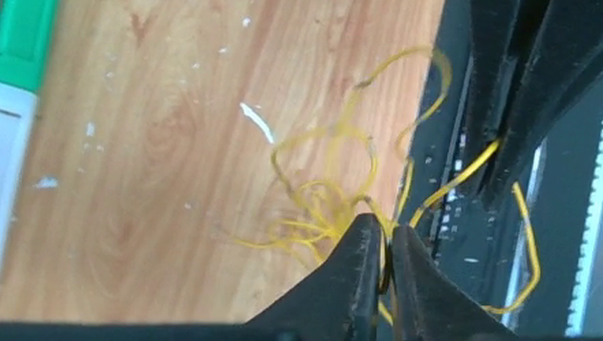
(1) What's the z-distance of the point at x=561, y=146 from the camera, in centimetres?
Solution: 44.4 cm
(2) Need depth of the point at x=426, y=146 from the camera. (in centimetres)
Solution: 43.7 cm
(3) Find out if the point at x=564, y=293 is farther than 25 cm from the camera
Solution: Yes
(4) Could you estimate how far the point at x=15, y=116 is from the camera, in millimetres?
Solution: 362 mm
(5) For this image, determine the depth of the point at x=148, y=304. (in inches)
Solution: 15.6 in
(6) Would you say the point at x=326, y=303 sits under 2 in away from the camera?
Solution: No
